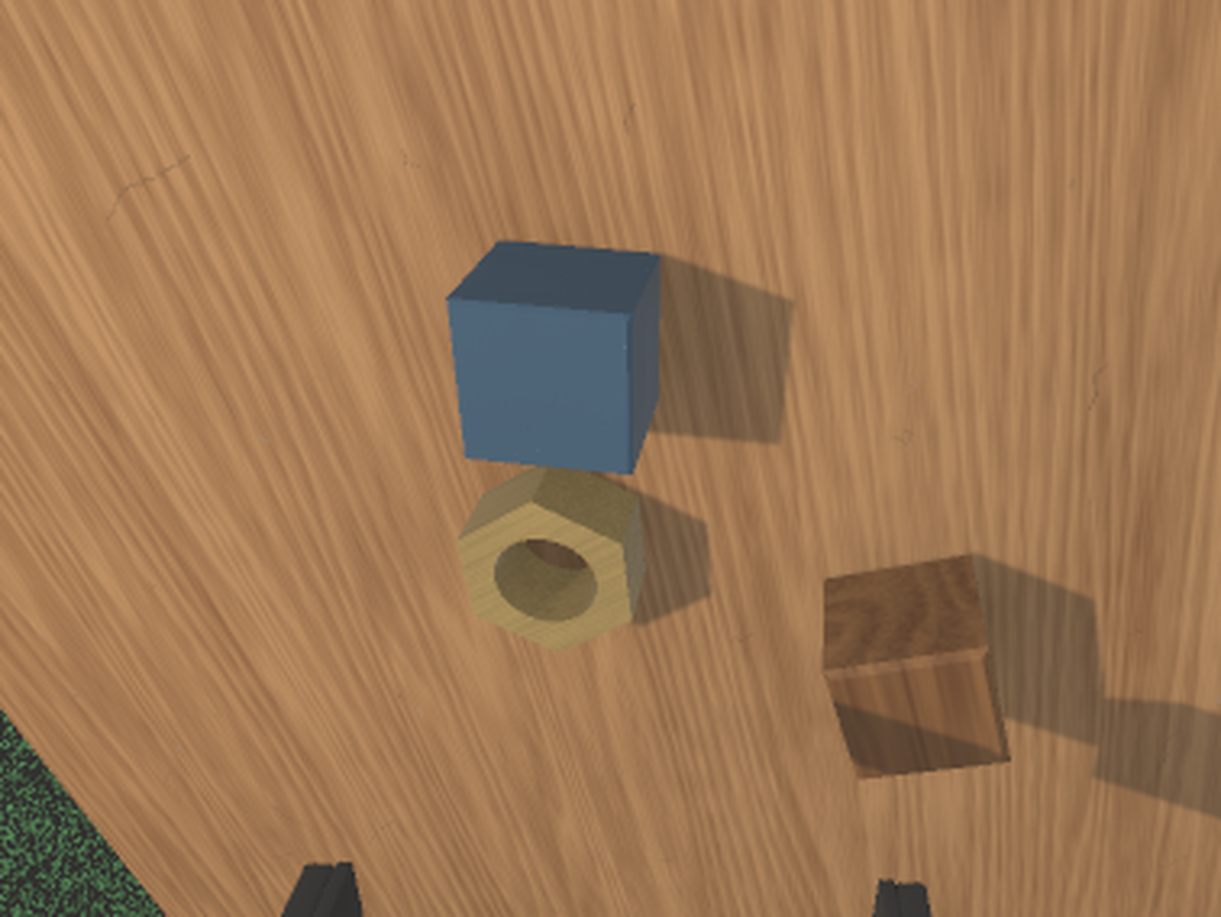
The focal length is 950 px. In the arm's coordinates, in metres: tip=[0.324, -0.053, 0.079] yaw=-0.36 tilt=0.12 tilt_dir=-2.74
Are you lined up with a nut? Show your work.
Nut: at (537, 582)
Where the gripper would land: (699, 517)
Error right in the picture ~ -0.033 m
Error up in the picture ~ -0.015 m
Picture right, in the arm's axes = (cos(yaw), sin(yaw)) = (cos(-0.36), sin(-0.36)) = (0.936, -0.352)
Picture up, in the arm's axes = (-sin(yaw), cos(yaw)) = (0.352, 0.936)
Move = error right * picture right + error up * picture up = -0.033 * (0.936, -0.352) + (-0.015) * (0.352, 0.936) = (-0.036, -0.002) m
Goal = tip + move = (0.324, -0.053) + (-0.036, -0.002) = (0.288, -0.055) m
Length of the move = sqrt((-0.036)**2 + (-0.002)**2) = 0.036 m
Lined up (within 0.02 m)? 0.036 >= 0.02, so no
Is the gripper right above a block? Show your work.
Block: at (912, 669)
Where the gripper would land: (699, 517)
Error right in the picture ~ 0.041 m
Error up in the picture ~ -0.008 m
Picture right, in the arm's axes = (cos(yaw), sin(yaw)) = (cos(-0.36), sin(-0.36)) = (0.936, -0.352)
Picture up, in the arm's axes = (-sin(yaw), cos(yaw)) = (0.352, 0.936)
Move = error right * picture right + error up * picture up = 0.041 * (0.936, -0.352) + (-0.008) * (0.352, 0.936) = (0.036, -0.022) m
Goal = tip + move = (0.324, -0.053) + (0.036, -0.022) = (0.360, -0.075) m
Length of the move = sqrt(0.036**2 + (-0.022)**2) = 0.042 m
Lined up (within 0.02 m)? 0.042 >= 0.02, so no
